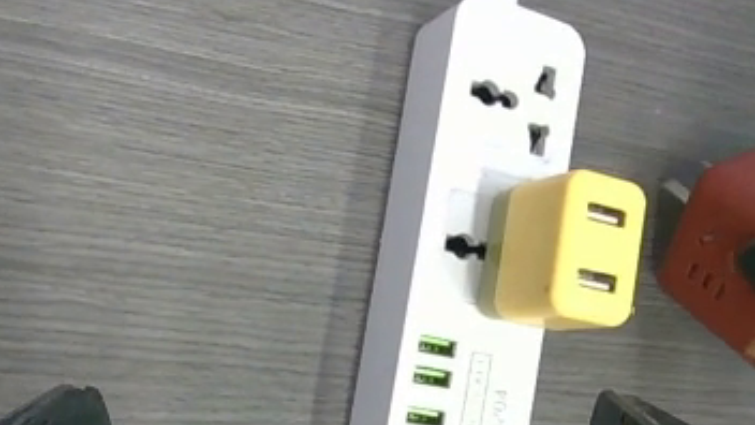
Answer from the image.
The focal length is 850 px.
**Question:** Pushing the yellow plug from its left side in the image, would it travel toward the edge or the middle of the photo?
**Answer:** the edge

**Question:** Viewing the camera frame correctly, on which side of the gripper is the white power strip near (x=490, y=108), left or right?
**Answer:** right

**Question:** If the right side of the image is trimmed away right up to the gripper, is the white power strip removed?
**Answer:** yes

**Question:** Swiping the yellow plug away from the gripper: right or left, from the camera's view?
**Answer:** right

